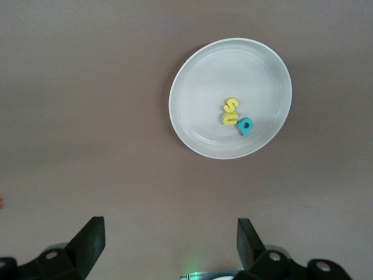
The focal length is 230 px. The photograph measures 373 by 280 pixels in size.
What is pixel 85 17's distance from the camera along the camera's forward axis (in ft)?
1.021

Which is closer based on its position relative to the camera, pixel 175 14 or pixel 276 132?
pixel 175 14

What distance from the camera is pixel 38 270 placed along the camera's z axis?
0.311 ft

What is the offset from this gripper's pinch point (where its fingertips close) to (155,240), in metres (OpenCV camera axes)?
(-0.064, 0.169, 0.352)

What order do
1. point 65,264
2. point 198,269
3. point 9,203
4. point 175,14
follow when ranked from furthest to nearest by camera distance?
point 198,269 > point 9,203 > point 175,14 > point 65,264

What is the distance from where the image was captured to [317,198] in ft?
1.616

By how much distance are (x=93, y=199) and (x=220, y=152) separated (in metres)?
0.270

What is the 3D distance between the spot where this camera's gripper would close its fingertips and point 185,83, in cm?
23.9

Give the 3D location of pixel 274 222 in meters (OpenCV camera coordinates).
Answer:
(0.199, 0.188, 0.518)

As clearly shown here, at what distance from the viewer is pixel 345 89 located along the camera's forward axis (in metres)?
0.384

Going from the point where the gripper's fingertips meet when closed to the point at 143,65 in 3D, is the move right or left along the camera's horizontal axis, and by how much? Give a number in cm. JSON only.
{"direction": "left", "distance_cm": 5.8}

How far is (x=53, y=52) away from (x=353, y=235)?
74.8 cm

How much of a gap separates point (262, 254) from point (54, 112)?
0.377 meters

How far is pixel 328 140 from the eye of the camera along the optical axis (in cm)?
42.8

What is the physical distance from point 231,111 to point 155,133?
0.136m

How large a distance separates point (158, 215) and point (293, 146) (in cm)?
31.0

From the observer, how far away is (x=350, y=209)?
0.516m

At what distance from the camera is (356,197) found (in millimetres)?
500

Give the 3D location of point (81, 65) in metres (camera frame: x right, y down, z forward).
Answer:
(-0.160, -0.115, 0.338)

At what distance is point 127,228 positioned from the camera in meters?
0.493

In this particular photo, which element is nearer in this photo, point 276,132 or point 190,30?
point 190,30

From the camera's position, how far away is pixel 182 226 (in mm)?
501

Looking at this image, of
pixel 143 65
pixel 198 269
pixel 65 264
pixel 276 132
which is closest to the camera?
pixel 65 264

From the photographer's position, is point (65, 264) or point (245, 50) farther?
point (245, 50)

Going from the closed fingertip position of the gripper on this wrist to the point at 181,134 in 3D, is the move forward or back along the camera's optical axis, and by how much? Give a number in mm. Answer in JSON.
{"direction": "forward", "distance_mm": 217}

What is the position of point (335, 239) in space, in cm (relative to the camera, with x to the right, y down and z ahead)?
(37.0, 24.7, 56.0)

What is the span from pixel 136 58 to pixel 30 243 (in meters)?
0.467
